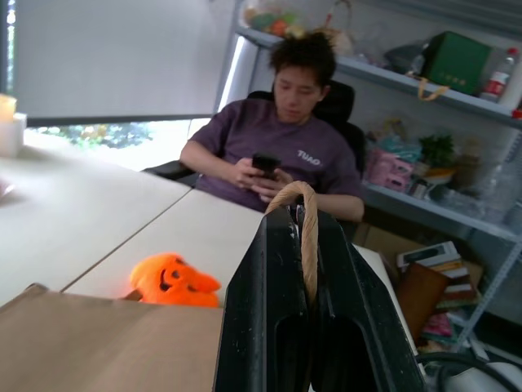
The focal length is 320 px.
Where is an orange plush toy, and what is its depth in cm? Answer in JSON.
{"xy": [165, 281], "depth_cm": 30.7}
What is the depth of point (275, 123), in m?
1.054
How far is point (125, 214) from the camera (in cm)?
48.9
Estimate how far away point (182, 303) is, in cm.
29.8
